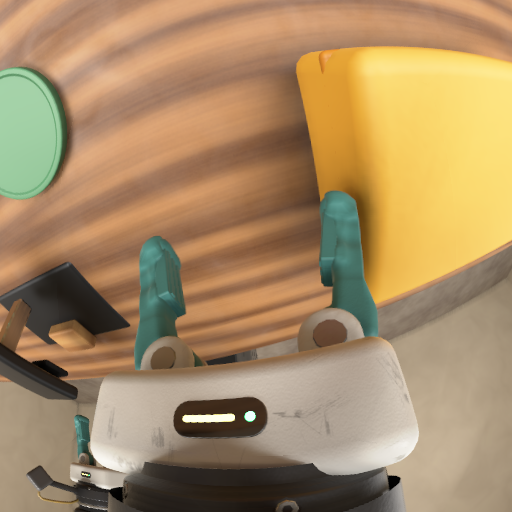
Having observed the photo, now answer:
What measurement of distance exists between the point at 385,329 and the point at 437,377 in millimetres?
802

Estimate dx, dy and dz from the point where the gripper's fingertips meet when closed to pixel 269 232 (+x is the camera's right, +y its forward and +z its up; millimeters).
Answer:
(18, 116, 10)

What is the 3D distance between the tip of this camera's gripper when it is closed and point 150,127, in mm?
114

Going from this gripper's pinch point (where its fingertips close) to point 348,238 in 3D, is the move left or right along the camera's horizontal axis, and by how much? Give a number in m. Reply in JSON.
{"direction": "right", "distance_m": 0.040}

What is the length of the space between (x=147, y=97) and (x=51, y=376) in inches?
11.45

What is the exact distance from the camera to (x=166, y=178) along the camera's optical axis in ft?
0.616

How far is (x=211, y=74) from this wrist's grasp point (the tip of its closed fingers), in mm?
116

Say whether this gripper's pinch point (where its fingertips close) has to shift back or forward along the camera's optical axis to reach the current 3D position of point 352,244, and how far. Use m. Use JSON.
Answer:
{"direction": "back", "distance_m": 0.034}

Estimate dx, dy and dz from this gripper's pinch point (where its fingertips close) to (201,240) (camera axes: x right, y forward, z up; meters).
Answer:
(-0.045, 0.110, 0.002)

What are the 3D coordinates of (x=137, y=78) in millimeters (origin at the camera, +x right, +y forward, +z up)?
(-82, 133, 123)

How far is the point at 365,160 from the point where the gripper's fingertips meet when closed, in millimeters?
65

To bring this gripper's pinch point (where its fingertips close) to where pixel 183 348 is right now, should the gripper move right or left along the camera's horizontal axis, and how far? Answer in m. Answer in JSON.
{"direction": "left", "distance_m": 0.016}

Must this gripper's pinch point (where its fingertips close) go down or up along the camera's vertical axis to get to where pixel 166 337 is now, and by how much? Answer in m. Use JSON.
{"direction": "down", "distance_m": 0.039}

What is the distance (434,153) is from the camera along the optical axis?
91 millimetres

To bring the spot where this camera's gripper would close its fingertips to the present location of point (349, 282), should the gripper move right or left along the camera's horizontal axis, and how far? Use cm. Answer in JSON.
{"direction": "right", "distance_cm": 3.5}

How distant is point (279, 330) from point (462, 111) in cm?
33.3

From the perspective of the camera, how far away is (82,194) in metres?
0.179

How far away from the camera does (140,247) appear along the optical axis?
8.89 inches

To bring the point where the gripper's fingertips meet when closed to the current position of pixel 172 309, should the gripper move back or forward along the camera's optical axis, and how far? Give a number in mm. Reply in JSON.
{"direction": "back", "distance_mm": 23}

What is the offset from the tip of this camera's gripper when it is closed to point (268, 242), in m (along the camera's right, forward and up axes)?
(0.018, 0.124, 0.001)
